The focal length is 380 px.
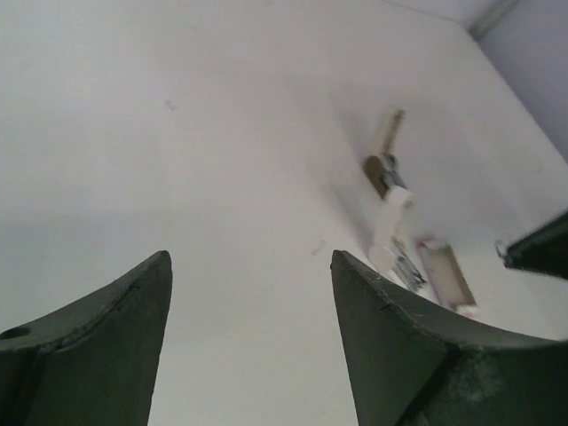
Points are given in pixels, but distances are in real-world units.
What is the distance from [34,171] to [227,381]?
7.82 inches

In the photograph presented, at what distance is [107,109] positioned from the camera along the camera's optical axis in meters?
0.32

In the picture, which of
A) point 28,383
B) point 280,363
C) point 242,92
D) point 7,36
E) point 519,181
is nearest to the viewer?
point 28,383

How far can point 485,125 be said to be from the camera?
0.64m

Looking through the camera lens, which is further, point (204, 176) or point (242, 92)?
point (242, 92)

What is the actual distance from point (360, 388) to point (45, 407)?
83 mm

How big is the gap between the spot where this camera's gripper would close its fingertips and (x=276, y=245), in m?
0.18

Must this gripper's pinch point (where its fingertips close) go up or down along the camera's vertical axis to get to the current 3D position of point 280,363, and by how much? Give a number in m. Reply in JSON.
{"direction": "down", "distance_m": 0.089}

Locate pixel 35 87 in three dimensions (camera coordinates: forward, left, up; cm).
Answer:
(29.4, 20.0, 10.2)

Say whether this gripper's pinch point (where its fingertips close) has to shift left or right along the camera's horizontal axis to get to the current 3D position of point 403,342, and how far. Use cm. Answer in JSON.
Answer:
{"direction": "right", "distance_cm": 3.7}

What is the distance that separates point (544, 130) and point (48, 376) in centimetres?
92.2

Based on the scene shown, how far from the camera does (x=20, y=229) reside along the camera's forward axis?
0.24 metres

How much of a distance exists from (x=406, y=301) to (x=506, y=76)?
0.91 meters

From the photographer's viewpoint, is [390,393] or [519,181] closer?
[390,393]

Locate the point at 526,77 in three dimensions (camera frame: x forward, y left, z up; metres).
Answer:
(0.802, -0.486, 0.272)

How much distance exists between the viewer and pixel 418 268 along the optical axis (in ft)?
1.28

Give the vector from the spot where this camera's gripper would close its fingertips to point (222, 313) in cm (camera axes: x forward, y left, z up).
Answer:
(12.2, 3.2, -5.4)

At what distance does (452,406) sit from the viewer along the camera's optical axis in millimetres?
63

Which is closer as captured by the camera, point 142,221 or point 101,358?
point 101,358

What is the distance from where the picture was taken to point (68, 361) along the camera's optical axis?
0.211 ft

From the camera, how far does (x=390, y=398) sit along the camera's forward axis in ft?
0.29

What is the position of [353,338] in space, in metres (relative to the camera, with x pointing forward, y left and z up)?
(0.120, -0.021, -0.039)

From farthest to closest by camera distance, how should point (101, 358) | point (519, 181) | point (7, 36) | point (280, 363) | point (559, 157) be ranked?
point (559, 157) → point (519, 181) → point (7, 36) → point (280, 363) → point (101, 358)

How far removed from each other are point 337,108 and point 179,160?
22.9cm

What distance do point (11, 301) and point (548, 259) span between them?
0.37 m

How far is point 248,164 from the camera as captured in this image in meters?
0.36

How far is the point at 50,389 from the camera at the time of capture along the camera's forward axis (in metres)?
0.06
